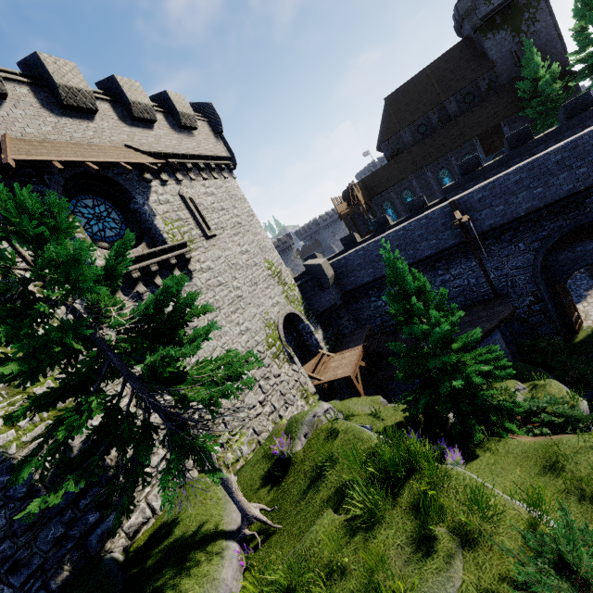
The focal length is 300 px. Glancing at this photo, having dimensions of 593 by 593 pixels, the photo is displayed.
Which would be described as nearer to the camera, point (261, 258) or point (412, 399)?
point (412, 399)

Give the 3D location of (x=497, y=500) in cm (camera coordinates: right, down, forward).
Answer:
(358, 364, 529)

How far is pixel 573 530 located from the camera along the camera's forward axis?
4.02 meters

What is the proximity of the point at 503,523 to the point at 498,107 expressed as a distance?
44643mm

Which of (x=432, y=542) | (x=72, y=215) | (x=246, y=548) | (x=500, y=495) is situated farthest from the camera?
(x=72, y=215)

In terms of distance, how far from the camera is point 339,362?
58.7 ft

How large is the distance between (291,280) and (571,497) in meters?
15.9

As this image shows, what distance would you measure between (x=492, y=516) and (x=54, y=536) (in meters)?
8.89

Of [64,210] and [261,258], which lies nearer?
[64,210]

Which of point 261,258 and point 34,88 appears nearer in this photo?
point 34,88

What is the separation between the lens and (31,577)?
6027 mm

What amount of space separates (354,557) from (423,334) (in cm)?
725

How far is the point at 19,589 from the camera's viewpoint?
19.1 feet

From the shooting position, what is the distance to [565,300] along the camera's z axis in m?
18.2

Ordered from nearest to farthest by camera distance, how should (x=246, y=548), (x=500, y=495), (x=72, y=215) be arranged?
1. (x=500, y=495)
2. (x=246, y=548)
3. (x=72, y=215)

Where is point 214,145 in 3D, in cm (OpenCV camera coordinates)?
(-500, -924, 1808)

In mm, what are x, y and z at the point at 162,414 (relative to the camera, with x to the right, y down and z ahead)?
(-2845, 2510, 6301)

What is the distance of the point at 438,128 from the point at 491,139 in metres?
6.93

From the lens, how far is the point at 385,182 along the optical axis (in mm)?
42031

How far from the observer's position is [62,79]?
1073 centimetres

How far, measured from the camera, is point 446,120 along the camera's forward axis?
3925 centimetres

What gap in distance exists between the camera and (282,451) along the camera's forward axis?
8656 mm

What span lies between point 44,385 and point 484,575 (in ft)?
33.6
